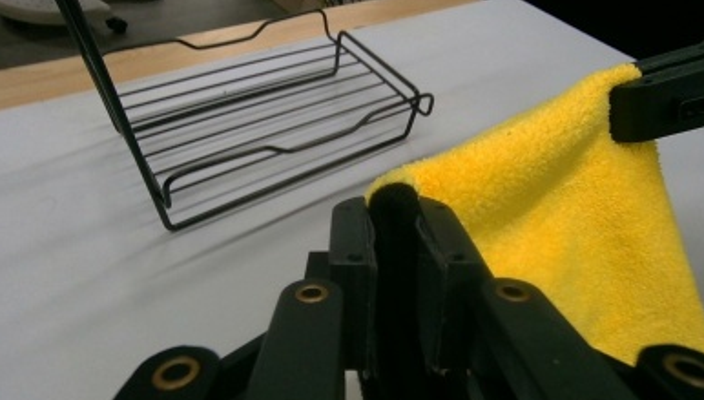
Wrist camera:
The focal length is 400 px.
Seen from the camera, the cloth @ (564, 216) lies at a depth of 14 cm.
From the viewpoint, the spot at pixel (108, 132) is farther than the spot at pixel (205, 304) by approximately 8 cm.
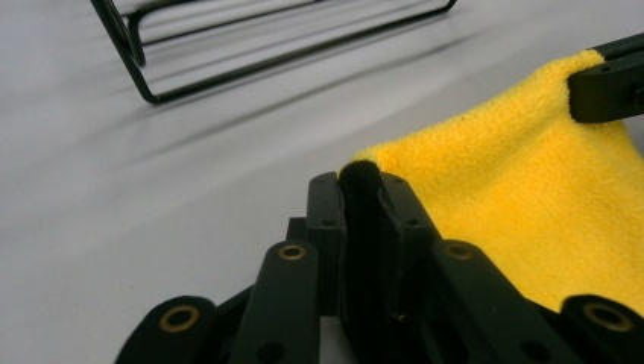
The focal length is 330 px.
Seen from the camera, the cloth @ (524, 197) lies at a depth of 14 cm.
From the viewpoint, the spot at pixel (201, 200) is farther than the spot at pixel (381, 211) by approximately 5 cm.
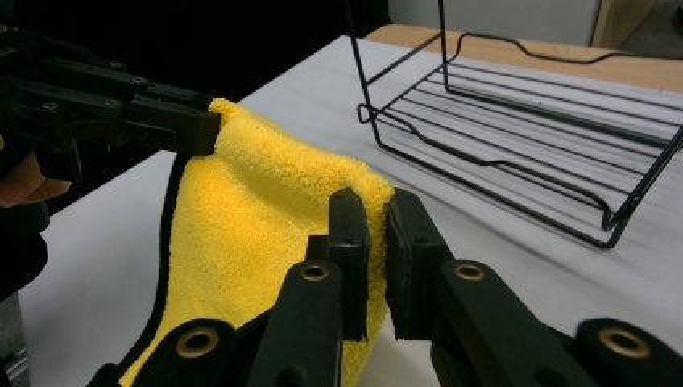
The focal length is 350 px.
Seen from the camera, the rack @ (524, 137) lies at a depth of 29 cm.
